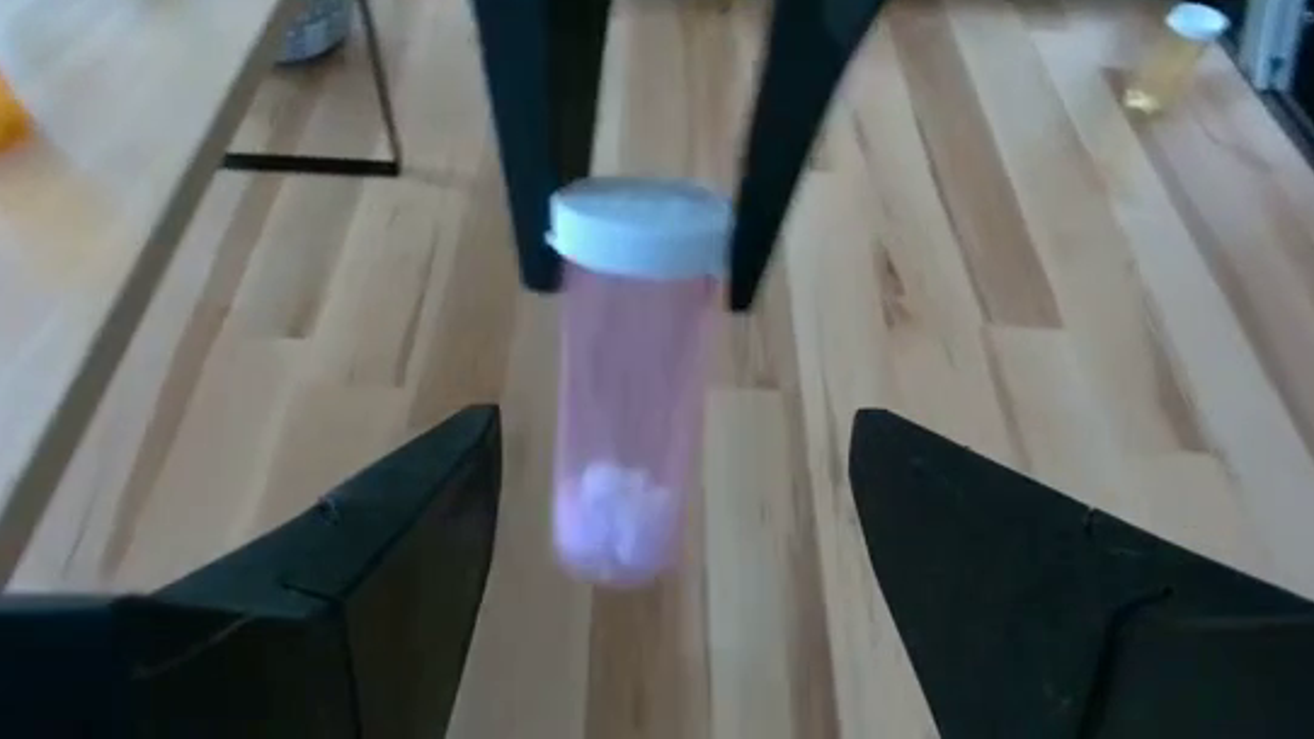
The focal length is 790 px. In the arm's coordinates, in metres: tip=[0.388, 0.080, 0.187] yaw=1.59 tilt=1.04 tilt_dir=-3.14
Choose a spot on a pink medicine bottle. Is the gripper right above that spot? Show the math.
Pink medicine bottle: pixel (629, 391)
Spot straight below the gripper: (681, 519)
Gap right in the picture ≈ -0.009 m
Gap up in the picture ≈ 0.011 m
Picture right, in the arm's axes = (cos(yaw), sin(yaw)) = (cos(1.59), sin(1.59)) = (-0.019, 1.000)
Picture up, in the arm's axes = (-sin(yaw), cos(yaw)) = (-1.000, -0.019)
Move = gap right · picture right + gap up · picture up = -0.009 · (-0.019, 1.000) + 0.011 · (-1.000, -0.019) = (-0.011, -0.009) m
New position = tip + move = (0.388, 0.080) + (-0.011, -0.009) = (0.377, 0.071) m
Distance to move = √((-0.011)² + (-0.009)²) = 0.014 m
Lined up (within 0.02 m)? 0.014 < 0.02, so yes
